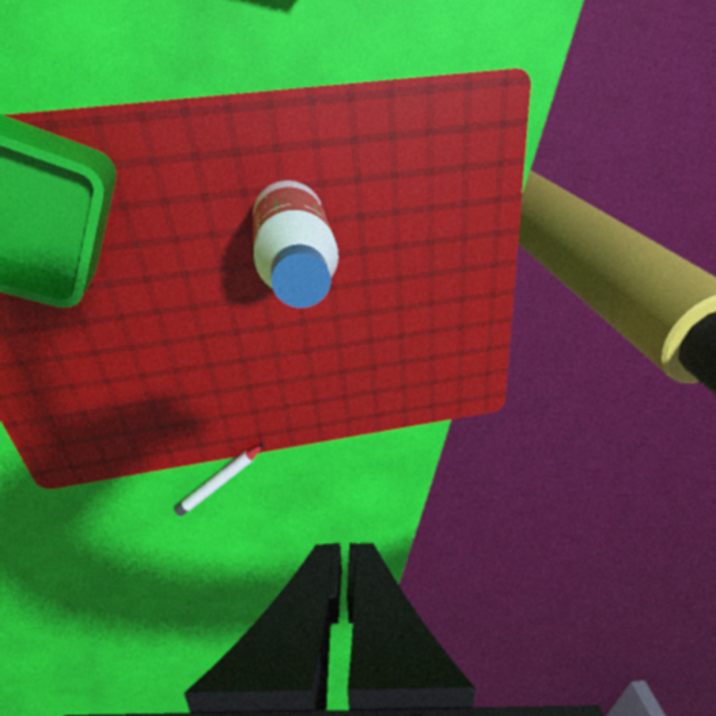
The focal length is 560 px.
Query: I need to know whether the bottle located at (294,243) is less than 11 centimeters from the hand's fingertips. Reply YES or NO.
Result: NO
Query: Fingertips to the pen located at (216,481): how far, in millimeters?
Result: 356 millimeters
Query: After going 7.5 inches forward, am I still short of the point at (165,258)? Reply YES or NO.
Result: YES
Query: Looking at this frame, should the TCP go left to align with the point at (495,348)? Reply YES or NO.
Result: NO
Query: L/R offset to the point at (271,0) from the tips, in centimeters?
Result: left: 4.9 centimeters
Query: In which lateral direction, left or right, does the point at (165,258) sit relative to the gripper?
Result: left
